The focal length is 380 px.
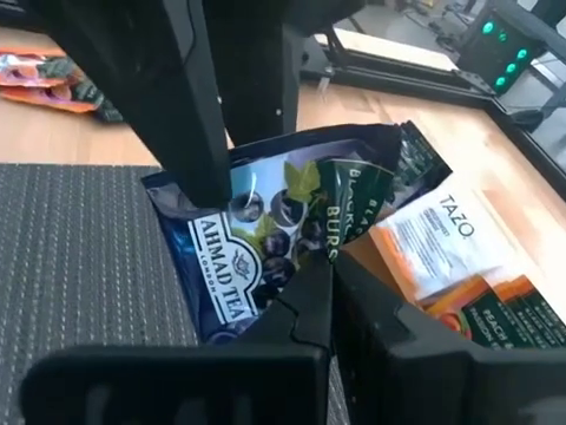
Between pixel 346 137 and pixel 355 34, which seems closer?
pixel 346 137

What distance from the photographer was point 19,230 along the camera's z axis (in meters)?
0.246

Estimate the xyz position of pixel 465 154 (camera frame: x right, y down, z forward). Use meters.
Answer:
(0.243, -0.078, 0.506)

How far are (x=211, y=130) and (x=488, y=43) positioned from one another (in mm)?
3746

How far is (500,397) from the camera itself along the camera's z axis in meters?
0.035

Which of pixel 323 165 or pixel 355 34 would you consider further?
pixel 355 34

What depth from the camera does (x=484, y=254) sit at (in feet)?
0.820

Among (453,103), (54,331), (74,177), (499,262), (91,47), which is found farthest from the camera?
(453,103)

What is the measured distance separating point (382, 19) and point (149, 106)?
3810 millimetres

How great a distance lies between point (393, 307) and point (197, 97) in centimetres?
6.4

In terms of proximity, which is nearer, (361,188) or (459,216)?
(361,188)

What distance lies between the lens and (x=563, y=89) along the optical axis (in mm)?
2891

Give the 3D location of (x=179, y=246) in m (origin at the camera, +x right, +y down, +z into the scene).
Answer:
(-0.029, 0.009, 0.109)

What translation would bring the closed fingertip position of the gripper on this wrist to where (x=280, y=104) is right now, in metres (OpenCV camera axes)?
(-0.014, -0.054, 0.017)

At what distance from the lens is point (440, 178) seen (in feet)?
0.991

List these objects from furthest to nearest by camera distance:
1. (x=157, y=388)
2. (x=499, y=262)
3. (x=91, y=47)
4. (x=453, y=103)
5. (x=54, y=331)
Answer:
(x=453, y=103)
(x=499, y=262)
(x=54, y=331)
(x=91, y=47)
(x=157, y=388)

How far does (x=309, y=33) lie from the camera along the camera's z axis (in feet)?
0.423

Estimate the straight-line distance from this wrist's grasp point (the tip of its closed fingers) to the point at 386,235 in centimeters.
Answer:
18.5

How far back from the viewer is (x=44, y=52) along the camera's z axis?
37.3cm

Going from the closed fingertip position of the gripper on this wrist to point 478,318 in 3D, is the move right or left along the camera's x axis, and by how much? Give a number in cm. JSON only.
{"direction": "right", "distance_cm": 10.5}

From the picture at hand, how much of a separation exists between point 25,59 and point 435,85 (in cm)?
52.4

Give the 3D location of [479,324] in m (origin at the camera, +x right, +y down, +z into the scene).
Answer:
(0.117, 0.066, 0.225)

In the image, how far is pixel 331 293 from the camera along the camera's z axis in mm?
83

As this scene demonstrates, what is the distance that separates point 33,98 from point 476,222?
1.189 feet

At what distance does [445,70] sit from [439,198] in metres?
0.453

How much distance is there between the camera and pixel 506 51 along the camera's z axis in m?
2.988

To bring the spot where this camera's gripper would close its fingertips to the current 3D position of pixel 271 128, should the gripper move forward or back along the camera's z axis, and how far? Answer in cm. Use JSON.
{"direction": "forward", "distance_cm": 1.9}
